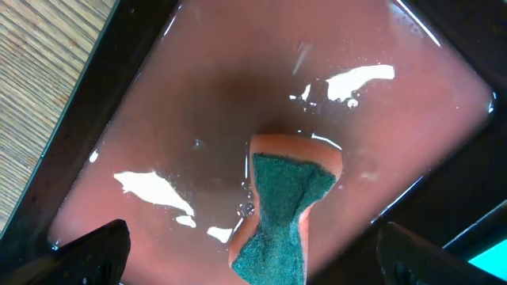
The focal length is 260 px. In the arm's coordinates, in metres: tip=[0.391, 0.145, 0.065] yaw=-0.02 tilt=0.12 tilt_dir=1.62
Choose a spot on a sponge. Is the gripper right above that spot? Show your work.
Sponge: at (295, 163)
Spot straight below the gripper: (253, 180)
Offset right in the picture ≈ 0.020 m
Offset up in the picture ≈ 0.011 m
Picture right, in the arm's axes = (cos(yaw), sin(yaw)) = (cos(-0.02), sin(-0.02)) = (1.000, -0.020)
Picture up, in the arm's axes = (-sin(yaw), cos(yaw)) = (0.020, 1.000)
Move = offset right × picture right + offset up × picture up = 0.020 × (1.000, -0.020) + 0.011 × (0.020, 1.000) = (0.020, 0.011) m
New position = tip + move = (0.391, 0.145) + (0.020, 0.011) = (0.411, 0.156) m
Length of the move = √(0.020² + 0.011²) = 0.023 m
Lined up (within 0.02 m)? 0.023 ≥ 0.02, so no
